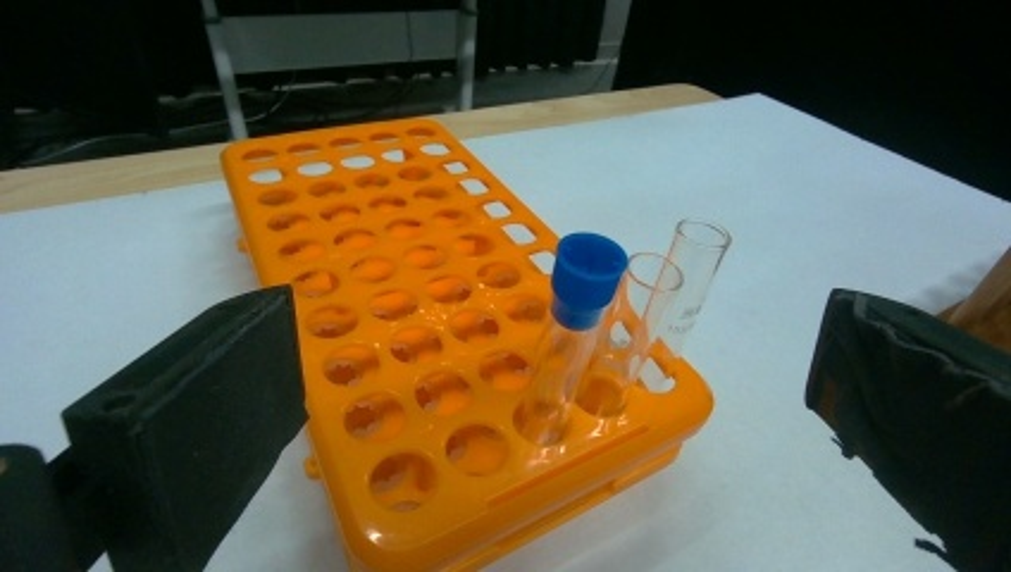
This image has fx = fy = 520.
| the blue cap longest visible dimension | 2cm |
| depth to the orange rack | 22cm |
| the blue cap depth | 12cm |
